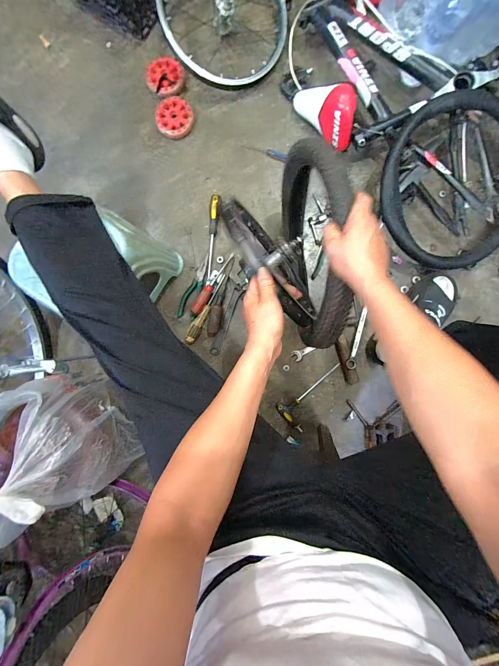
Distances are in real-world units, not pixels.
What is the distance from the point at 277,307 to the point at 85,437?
1.355 ft

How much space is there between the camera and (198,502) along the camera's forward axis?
1.051ft

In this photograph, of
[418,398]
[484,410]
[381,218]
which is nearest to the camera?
[484,410]

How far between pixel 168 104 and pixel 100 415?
2.593 feet

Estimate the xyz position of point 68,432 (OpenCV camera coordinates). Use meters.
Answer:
(-0.312, 0.171, 0.491)

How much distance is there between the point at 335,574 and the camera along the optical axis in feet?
0.92

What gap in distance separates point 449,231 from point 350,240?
1.797 feet

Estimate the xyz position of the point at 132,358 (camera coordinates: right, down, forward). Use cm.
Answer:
(-20.3, 4.5, 49.3)

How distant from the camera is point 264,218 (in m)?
0.78

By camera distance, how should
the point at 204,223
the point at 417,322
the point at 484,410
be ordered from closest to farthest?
the point at 484,410 < the point at 417,322 < the point at 204,223

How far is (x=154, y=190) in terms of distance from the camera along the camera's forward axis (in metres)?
0.78

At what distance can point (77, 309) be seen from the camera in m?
0.51

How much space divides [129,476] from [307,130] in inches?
39.66

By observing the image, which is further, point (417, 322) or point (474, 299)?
point (474, 299)

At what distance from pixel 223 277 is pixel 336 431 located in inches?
20.30

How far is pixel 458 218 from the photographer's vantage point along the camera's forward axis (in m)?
0.74

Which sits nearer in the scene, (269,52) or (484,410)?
(484,410)

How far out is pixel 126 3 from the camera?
2.267 feet

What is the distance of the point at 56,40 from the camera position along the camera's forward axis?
78.2cm

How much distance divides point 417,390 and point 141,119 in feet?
3.05

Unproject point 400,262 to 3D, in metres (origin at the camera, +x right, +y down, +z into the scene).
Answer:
(0.410, -0.191, 0.771)

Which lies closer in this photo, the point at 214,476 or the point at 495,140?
the point at 214,476

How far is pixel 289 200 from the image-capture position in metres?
0.66
